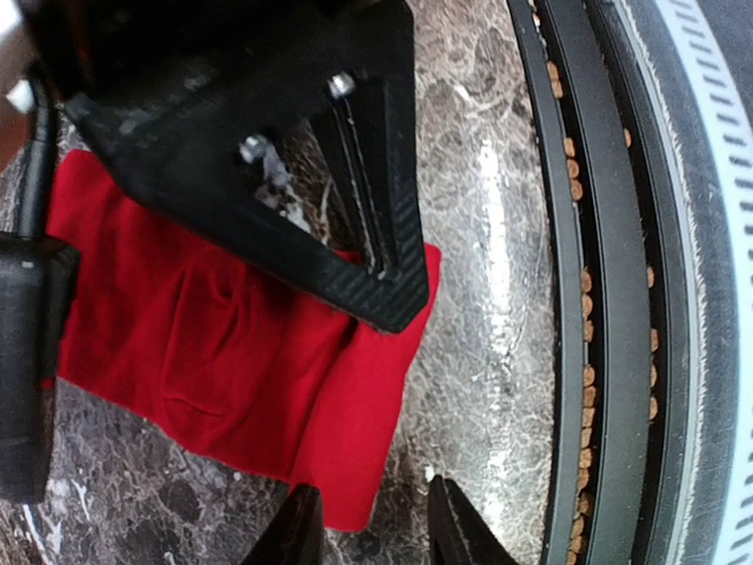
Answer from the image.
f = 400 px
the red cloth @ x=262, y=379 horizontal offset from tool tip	Left: 3cm
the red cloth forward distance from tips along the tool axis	4cm
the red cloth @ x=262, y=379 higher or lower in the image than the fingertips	Higher
